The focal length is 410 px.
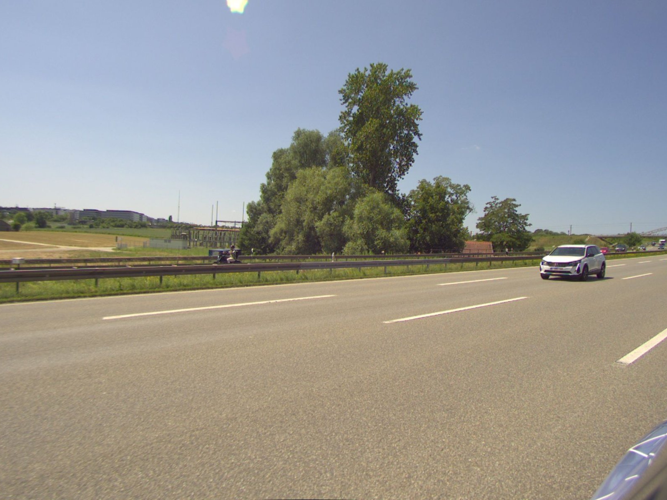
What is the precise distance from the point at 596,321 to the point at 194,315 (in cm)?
826

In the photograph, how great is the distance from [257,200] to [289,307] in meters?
65.7

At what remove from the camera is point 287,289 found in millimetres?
14066

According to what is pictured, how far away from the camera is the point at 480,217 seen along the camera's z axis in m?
78.3

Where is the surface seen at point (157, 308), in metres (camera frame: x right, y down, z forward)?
(-4.07, 1.31, 9.38)

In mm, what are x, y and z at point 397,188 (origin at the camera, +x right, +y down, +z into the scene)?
(9343, -8735, 61749)

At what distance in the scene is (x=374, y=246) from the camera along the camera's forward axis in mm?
49379

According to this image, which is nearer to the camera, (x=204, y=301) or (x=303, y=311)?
(x=303, y=311)

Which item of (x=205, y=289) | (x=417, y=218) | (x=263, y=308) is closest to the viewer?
(x=263, y=308)

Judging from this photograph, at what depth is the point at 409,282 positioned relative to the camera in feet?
56.7

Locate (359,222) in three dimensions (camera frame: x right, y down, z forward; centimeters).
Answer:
(315, -320, 5014)

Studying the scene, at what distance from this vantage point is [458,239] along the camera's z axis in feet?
211

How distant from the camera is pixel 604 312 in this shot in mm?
9753

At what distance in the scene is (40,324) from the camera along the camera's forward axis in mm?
7393

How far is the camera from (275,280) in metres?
16.1

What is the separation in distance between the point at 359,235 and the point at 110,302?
1592 inches

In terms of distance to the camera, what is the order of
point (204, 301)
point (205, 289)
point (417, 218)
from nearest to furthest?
1. point (204, 301)
2. point (205, 289)
3. point (417, 218)

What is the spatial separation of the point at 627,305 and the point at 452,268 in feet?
46.4

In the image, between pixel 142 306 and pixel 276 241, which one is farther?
pixel 276 241

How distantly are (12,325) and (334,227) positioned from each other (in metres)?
45.3

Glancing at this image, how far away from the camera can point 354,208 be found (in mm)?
55891

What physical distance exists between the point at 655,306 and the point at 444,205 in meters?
56.1

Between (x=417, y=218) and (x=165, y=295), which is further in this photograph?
(x=417, y=218)
